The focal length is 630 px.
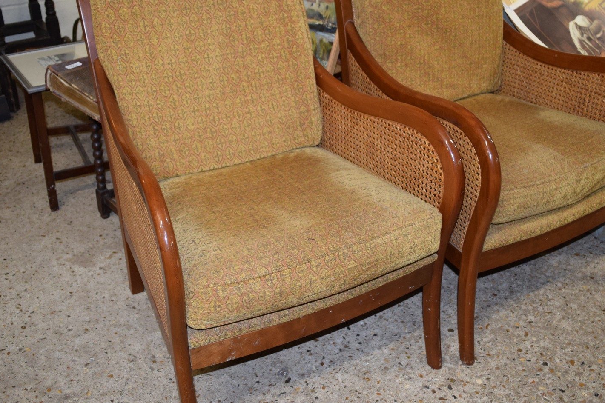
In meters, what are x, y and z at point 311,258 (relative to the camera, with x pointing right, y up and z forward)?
(0.02, -0.11, 1.23)

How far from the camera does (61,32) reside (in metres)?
3.74

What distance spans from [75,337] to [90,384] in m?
0.20

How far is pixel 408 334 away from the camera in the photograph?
1.73m

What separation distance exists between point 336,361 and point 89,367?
25.1 inches

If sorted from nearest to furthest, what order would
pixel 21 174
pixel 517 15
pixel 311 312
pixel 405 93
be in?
pixel 311 312, pixel 405 93, pixel 517 15, pixel 21 174

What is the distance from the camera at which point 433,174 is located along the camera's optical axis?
1.39 metres

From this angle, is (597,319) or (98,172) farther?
(98,172)

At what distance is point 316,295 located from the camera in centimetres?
126

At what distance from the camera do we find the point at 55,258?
206 cm

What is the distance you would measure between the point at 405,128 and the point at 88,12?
2.52 feet

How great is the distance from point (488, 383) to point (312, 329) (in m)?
0.52

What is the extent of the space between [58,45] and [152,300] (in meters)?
1.48

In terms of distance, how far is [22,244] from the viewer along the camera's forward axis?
6.98 feet

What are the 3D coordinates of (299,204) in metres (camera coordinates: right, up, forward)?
(-0.01, -0.01, 1.38)

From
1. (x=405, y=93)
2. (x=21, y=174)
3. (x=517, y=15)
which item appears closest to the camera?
(x=405, y=93)

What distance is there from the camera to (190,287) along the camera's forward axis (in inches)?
46.2

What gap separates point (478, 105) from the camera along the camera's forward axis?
1.89 m

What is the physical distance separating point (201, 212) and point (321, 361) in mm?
562

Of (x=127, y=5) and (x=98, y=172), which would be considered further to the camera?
(x=98, y=172)

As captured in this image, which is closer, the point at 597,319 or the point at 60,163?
the point at 597,319

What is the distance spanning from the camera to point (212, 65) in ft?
4.95

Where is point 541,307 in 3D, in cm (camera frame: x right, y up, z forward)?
(70, -31, 180)
